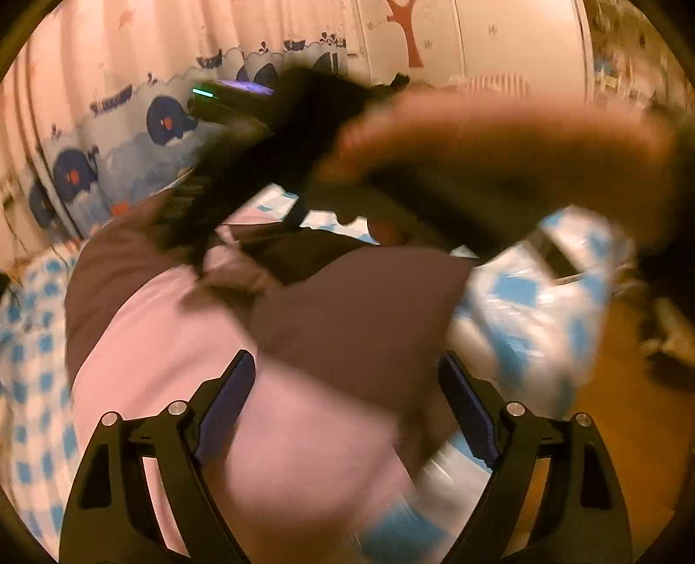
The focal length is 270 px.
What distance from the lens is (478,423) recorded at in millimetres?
71

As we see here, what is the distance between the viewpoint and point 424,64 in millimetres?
1096

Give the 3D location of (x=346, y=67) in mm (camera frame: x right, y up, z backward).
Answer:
(4, 1283, -1214)

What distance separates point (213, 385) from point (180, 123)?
1.21m

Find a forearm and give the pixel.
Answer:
(478, 143)

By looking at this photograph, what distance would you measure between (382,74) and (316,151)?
173.9 cm

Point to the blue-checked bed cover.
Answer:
[539, 295]

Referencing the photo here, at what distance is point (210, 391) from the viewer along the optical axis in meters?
0.08

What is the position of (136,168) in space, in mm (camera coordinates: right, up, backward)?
(-833, 455, -752)

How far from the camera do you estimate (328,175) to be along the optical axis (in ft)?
0.35

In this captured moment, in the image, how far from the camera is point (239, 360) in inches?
3.89

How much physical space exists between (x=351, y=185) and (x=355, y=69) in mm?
1718

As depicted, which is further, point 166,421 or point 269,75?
point 269,75

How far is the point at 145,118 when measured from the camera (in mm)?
682

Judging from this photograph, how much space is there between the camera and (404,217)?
4.06 inches

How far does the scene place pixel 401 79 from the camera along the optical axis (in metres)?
1.23

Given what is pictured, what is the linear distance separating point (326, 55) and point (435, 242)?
62.65 inches

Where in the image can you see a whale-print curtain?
(108, 152)

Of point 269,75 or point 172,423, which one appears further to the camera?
point 269,75
